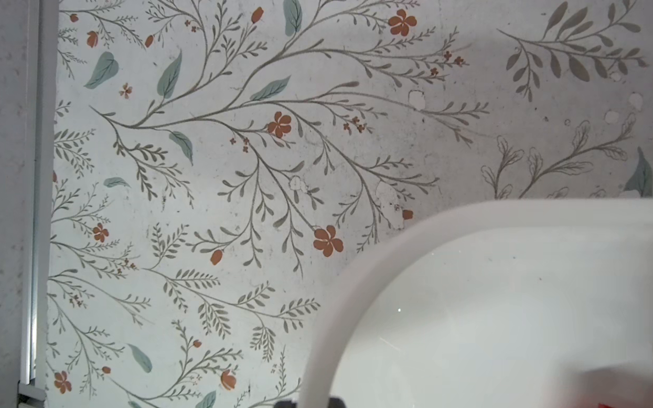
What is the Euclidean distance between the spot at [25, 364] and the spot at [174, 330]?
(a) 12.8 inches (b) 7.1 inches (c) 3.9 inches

b

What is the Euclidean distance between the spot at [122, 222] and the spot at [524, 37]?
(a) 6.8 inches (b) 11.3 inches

b

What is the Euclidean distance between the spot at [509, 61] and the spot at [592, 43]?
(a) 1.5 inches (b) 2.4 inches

a

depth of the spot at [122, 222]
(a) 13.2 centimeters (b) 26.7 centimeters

b

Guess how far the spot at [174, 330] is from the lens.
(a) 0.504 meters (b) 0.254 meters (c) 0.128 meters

b

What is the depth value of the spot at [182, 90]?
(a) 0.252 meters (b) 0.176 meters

a

